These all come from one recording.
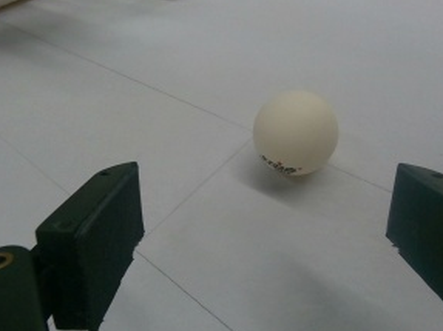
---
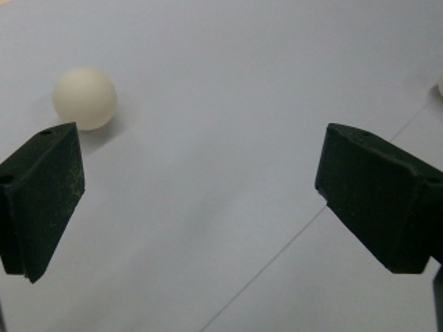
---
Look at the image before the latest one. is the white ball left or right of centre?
right
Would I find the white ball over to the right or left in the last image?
left
